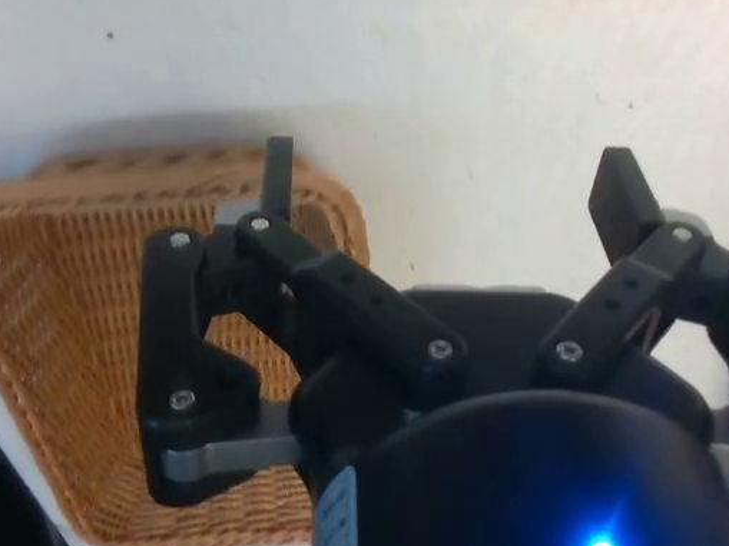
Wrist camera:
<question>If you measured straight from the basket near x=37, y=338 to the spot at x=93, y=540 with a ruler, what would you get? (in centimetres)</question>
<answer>16.1 cm</answer>
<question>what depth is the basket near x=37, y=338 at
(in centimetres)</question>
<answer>46.8 cm</answer>
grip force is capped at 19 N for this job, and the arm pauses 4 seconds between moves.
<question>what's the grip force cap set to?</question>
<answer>19 N</answer>
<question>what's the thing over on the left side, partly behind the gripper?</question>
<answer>a woven wicker basket</answer>
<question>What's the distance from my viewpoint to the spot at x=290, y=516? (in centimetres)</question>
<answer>57.2 cm</answer>
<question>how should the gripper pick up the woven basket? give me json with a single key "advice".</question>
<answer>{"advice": "grip it gently by the rim and lift slowly so the weave doesn't bend or snag"}</answer>
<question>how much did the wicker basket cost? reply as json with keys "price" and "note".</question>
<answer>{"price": null, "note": "can't tell the price from a photo"}</answer>
